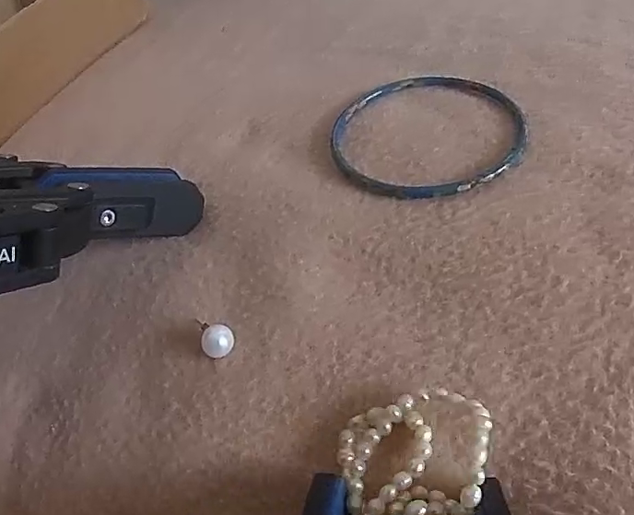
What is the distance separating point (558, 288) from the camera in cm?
14.5

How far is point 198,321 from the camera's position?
0.539 ft

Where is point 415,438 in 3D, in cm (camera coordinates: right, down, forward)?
(2.1, 4.0, 11.9)

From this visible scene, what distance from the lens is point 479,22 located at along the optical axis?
266mm

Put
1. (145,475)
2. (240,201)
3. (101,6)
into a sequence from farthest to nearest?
(101,6)
(240,201)
(145,475)

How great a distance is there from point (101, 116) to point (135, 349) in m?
0.17

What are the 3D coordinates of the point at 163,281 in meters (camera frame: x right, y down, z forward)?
(-0.050, 0.007, 0.179)

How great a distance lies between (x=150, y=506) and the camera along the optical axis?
0.416ft

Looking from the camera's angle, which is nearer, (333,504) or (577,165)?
(333,504)

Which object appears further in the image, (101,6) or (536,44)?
(101,6)

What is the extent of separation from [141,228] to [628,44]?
23.0 centimetres

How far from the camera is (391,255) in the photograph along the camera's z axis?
0.17 meters

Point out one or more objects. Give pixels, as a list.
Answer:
- blue bangle [428, 141]
- bunched pearl necklace [412, 505]

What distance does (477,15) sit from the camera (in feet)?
0.90

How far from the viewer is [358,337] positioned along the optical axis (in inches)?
5.82

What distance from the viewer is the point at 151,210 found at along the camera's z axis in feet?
0.59

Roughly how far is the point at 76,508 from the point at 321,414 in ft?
0.23

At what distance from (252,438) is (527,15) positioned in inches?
9.93
